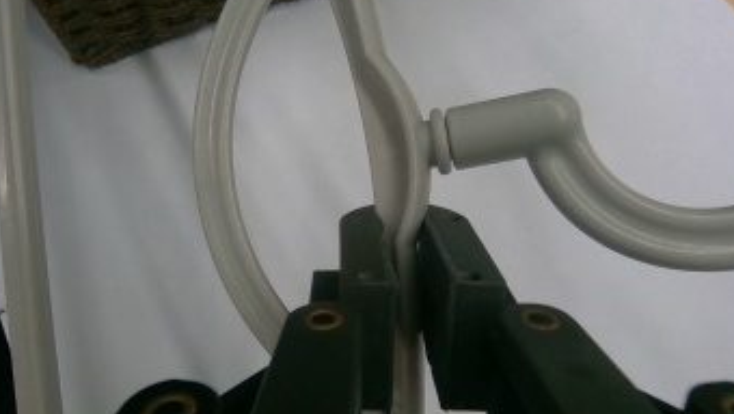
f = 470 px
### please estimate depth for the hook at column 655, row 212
Approximately 8.6 cm.

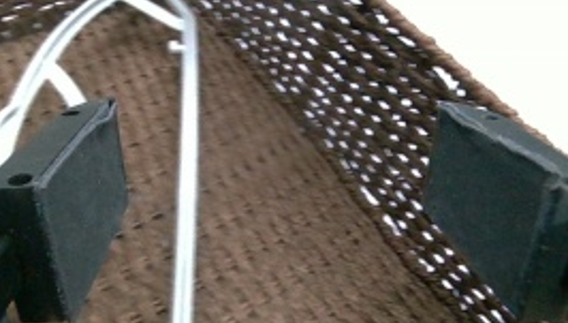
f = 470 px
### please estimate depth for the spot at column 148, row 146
Approximately 29.1 cm.

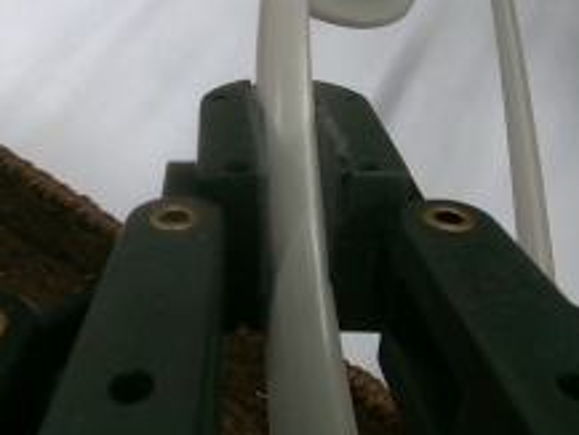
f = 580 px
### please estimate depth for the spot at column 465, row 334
Approximately 6.5 cm.

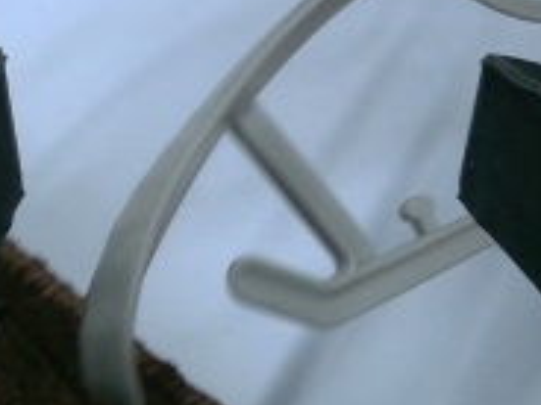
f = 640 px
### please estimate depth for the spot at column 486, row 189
Approximately 11.0 cm.

